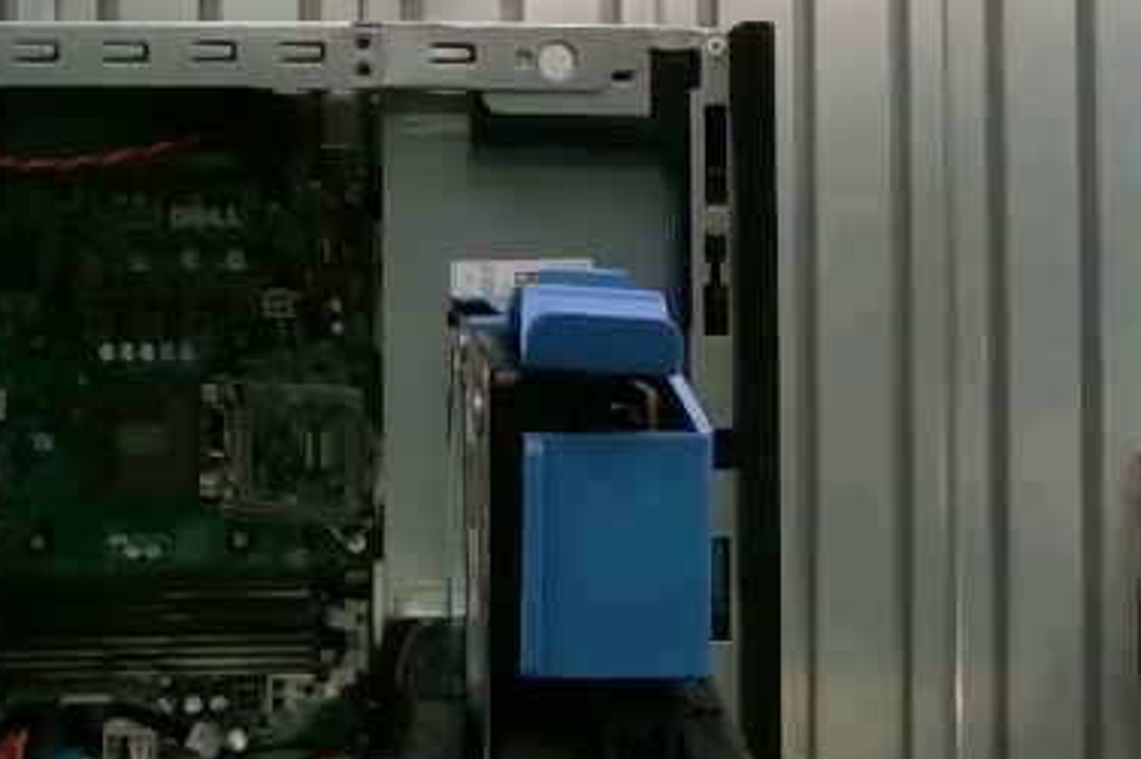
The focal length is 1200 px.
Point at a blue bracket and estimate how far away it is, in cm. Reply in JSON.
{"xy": [615, 500], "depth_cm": 12.4}
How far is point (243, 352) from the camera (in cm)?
44.7
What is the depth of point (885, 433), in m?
0.480
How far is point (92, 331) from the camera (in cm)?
44.0
